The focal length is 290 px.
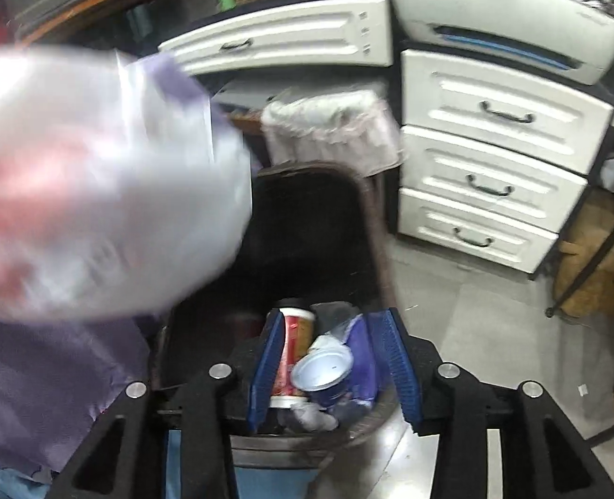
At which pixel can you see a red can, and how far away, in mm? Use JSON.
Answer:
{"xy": [293, 344], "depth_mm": 439}

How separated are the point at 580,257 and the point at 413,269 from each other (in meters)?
0.501

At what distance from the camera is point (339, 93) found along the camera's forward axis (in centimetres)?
60.8

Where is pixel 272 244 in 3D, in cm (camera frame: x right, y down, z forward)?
(-5.0, -0.7, 42.2)

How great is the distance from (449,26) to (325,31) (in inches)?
9.93

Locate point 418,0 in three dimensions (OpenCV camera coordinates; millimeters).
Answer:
(170, -408, 317)

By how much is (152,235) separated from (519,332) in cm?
85.0

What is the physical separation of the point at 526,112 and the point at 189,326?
0.626 metres

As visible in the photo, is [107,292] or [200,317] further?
[200,317]

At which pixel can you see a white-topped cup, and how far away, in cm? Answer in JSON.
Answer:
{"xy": [324, 375], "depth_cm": 34.7}

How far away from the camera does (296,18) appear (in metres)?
0.477

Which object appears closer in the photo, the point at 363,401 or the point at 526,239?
the point at 363,401

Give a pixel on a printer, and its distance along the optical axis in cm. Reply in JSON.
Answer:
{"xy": [513, 41], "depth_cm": 28.9}

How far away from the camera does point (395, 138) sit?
579 mm

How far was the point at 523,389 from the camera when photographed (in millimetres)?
59

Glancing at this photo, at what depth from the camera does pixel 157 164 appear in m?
0.095

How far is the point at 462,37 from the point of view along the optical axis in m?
0.343

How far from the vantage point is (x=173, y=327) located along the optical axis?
244 millimetres

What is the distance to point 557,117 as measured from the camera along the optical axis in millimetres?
341

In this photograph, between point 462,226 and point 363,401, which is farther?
point 462,226

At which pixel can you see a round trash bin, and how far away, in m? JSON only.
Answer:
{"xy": [371, 422], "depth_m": 0.159}
